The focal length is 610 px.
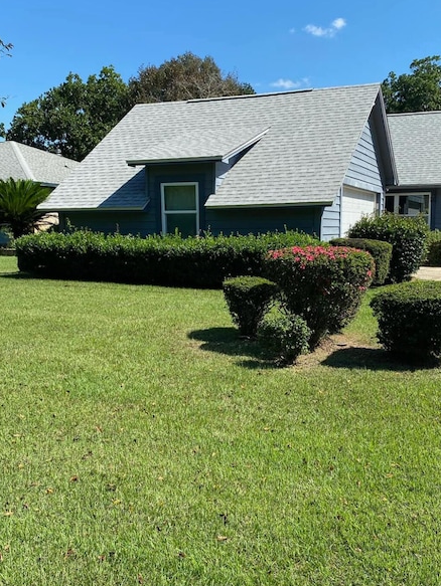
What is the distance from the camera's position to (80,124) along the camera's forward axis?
167ft

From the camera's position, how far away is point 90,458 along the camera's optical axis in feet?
14.4

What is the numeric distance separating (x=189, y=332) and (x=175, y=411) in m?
3.60

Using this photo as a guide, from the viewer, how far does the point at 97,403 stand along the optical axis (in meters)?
5.68

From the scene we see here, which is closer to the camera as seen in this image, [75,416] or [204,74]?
[75,416]

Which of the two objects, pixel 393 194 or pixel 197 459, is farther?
pixel 393 194

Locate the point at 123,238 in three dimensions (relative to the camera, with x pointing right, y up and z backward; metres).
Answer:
(-2.48, 1.37, -15.77)

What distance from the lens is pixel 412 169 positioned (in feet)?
79.0

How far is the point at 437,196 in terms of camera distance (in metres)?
23.5

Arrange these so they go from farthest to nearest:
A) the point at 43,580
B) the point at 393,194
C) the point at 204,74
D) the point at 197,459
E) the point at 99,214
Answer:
the point at 204,74 → the point at 393,194 → the point at 99,214 → the point at 197,459 → the point at 43,580

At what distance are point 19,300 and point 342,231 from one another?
9.28m

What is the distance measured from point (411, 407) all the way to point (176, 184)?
45.5ft

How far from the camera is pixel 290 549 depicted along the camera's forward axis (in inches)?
124

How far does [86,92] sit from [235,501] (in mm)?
52020

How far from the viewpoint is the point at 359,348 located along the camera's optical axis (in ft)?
26.4

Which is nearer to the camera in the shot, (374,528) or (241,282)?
(374,528)

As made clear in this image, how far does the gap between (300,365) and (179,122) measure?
16.3 meters

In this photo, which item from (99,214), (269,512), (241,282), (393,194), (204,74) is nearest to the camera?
(269,512)

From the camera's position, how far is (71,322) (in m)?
9.76

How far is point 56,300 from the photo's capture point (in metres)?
12.2

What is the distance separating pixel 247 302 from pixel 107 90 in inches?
1844

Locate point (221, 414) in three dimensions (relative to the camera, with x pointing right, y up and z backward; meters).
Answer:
(0.00, -1.09, -5.36)

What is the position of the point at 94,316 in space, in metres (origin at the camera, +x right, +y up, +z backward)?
(-2.13, -0.40, -10.30)
